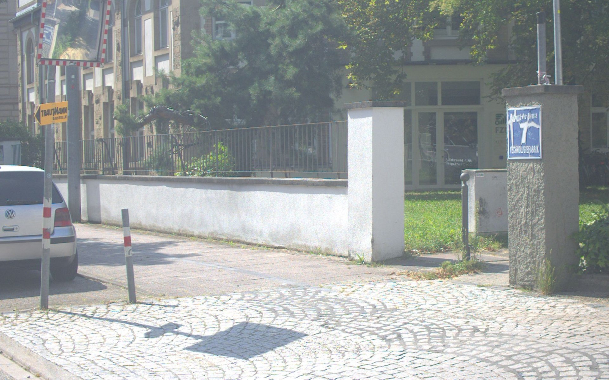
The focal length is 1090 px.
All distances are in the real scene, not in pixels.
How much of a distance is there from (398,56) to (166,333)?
1884cm

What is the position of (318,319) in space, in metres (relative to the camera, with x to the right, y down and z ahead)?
(0.14, 1.15, 9.42)

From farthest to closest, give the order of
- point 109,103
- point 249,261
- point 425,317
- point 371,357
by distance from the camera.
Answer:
1. point 109,103
2. point 249,261
3. point 425,317
4. point 371,357

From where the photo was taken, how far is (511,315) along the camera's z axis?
9.24 metres

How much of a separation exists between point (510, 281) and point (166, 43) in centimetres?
2654

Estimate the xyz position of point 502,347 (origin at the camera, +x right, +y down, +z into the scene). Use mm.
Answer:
(1483, 1194, 8064)

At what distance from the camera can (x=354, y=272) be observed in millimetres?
12326

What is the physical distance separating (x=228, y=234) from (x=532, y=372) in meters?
9.99

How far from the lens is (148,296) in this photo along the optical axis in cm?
1138

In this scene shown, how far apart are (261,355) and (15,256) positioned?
15.5ft

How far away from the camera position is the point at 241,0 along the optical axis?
112ft

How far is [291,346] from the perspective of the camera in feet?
27.8

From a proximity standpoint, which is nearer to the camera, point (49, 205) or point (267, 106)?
point (49, 205)

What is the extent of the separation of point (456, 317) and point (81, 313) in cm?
357

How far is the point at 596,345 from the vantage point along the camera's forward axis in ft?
26.0

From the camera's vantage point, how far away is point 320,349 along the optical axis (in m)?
8.39

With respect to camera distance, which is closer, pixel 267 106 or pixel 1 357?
pixel 1 357

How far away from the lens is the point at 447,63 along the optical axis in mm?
34050

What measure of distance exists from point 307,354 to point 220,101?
62.1ft

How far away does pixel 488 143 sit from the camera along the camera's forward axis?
38990mm

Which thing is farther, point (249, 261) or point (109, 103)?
point (109, 103)

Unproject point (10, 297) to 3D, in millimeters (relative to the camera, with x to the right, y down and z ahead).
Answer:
(-3138, 1192, 11691)

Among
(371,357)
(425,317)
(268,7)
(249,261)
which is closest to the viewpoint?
(371,357)
